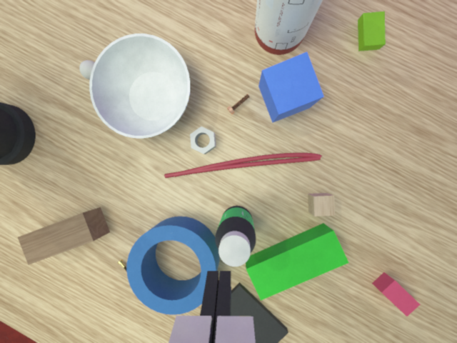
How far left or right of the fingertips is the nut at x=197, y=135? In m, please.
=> Best guess: 0.041 m to the left.
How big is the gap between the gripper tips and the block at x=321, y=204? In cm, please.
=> About 19.0 cm.
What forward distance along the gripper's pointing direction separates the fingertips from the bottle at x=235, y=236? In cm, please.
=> 6.6 cm in the pointing direction.
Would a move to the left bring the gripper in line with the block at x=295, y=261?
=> no
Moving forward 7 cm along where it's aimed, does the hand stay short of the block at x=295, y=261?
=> yes
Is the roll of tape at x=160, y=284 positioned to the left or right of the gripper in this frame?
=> Should be left.
